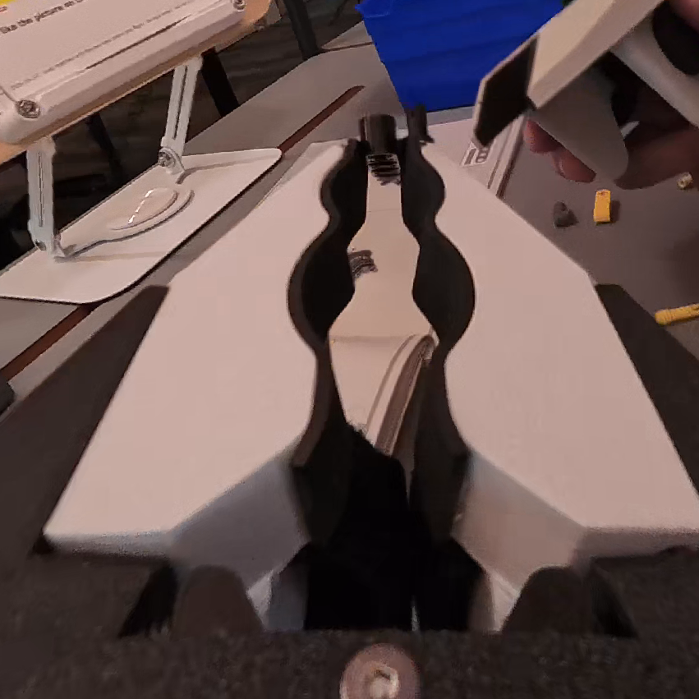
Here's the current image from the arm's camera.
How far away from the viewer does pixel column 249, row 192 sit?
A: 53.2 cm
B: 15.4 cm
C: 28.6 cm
A: 53.2 cm
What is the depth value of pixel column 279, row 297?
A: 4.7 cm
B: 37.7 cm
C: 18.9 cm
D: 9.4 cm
D: 9.4 cm
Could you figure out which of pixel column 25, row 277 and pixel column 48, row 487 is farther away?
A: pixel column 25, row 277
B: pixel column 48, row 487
A: pixel column 25, row 277
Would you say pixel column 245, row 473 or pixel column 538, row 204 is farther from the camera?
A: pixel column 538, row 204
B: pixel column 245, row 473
A: pixel column 538, row 204
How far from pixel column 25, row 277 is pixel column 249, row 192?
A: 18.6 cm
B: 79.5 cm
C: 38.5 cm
A: 18.6 cm
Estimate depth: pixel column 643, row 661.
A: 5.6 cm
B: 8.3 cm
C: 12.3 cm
A: 5.6 cm
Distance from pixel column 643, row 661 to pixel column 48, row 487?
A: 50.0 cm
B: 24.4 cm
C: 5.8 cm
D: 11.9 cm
C: 5.8 cm
